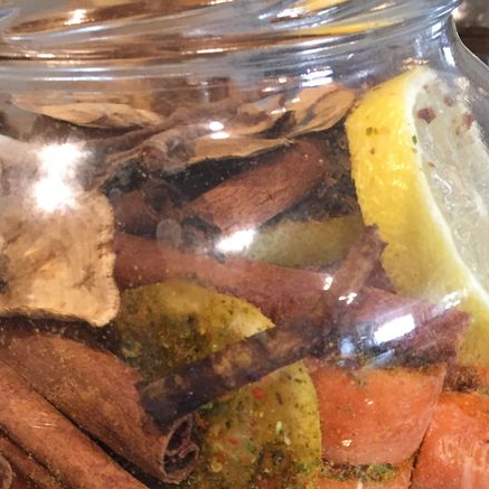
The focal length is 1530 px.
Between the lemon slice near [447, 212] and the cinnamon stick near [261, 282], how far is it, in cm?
Around 4.3 centimetres
